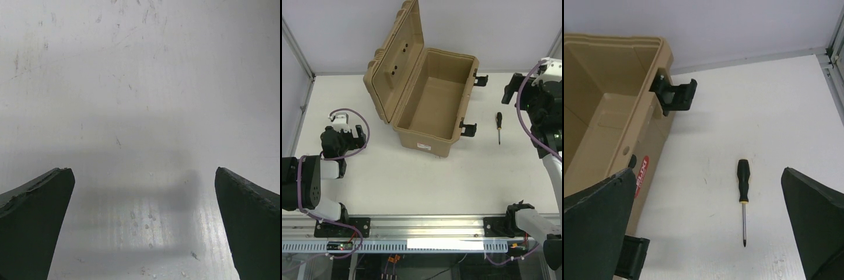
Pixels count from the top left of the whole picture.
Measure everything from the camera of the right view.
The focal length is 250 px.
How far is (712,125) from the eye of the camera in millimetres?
548

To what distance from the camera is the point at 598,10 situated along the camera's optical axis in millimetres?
505

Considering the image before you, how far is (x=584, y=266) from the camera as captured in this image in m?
0.09

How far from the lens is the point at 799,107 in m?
0.54

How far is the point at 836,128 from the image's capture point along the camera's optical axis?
1.643ft

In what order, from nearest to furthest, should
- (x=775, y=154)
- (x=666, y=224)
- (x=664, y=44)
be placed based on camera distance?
1. (x=664, y=44)
2. (x=666, y=224)
3. (x=775, y=154)

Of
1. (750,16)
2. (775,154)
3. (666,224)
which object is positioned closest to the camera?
(666,224)

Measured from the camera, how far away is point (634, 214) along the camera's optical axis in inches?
17.53

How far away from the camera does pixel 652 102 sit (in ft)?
1.27

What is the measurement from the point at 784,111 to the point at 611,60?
373mm

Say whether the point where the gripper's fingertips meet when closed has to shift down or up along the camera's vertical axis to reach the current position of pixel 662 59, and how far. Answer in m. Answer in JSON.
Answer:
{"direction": "up", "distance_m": 0.153}

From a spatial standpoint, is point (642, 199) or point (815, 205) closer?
point (815, 205)

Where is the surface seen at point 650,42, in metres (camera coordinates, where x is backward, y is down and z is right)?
(-0.451, -0.174, -0.094)

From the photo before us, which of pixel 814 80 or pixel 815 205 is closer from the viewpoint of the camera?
pixel 815 205

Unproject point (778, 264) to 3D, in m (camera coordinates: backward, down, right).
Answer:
(-0.407, 0.205, 0.123)

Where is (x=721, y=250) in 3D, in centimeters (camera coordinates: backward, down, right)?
(-43.1, 19.1, 3.1)

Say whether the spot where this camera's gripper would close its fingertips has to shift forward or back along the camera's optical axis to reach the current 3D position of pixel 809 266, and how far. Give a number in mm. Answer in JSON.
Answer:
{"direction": "back", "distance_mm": 42}

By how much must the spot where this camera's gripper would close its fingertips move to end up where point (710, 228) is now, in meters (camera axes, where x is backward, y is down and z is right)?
(-0.301, 0.140, 0.009)

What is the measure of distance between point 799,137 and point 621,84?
15.85 inches

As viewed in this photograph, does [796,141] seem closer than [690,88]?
No

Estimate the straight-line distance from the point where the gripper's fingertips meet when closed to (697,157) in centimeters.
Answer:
37.0

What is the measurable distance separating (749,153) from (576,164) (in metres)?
0.37

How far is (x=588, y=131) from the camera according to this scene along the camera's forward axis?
57.9 cm

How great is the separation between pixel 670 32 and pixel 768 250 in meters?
0.48

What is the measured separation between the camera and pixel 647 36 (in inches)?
17.62

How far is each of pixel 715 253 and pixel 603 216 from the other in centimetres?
36.8

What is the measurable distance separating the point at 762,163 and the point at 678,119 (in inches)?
8.27
